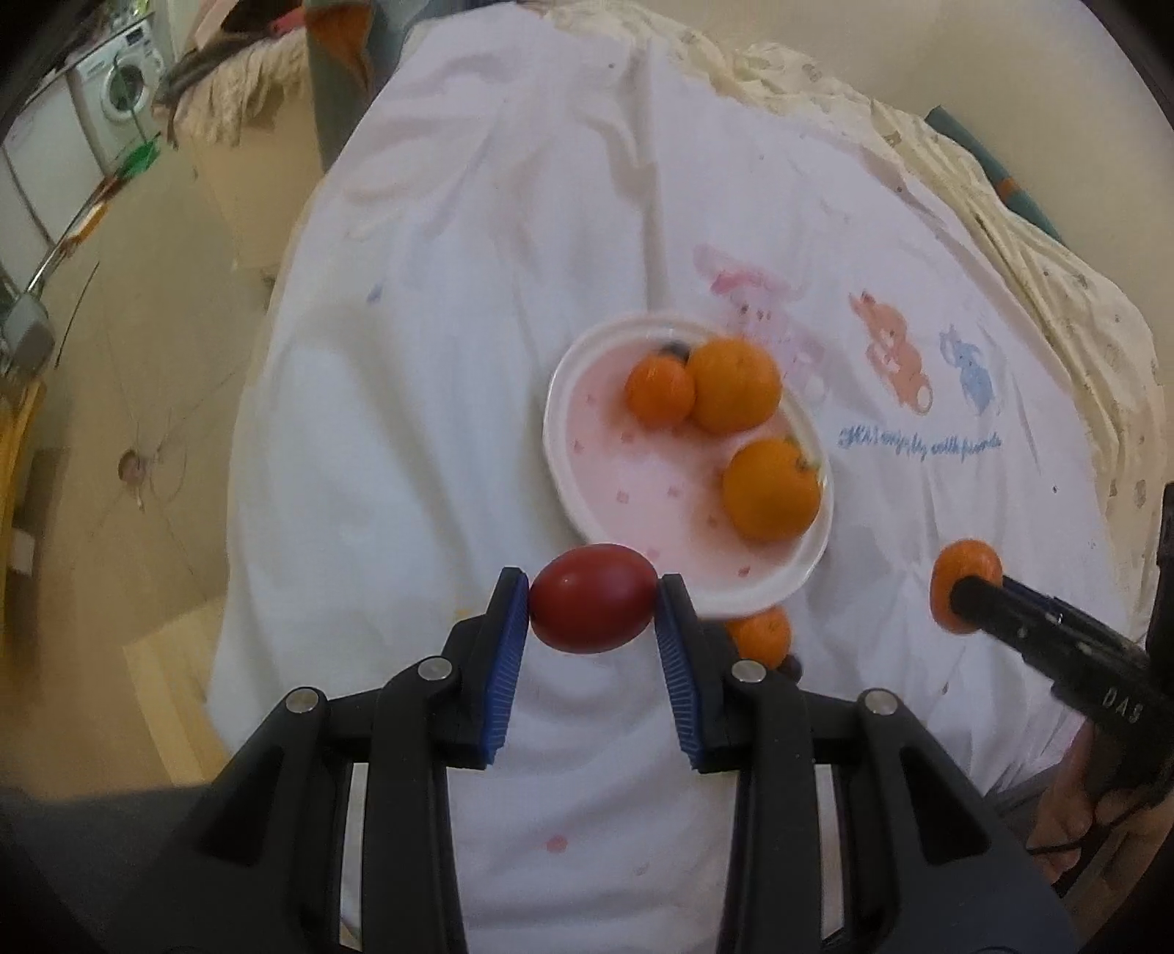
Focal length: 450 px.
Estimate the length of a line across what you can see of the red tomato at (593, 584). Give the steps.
True size ≈ 3.0 cm
Edges: (593, 544), (593, 652)
Size in the image = 652 - 544 = 108 px
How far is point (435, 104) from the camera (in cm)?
28.3
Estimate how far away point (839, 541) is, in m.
0.274
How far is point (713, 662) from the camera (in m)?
0.081
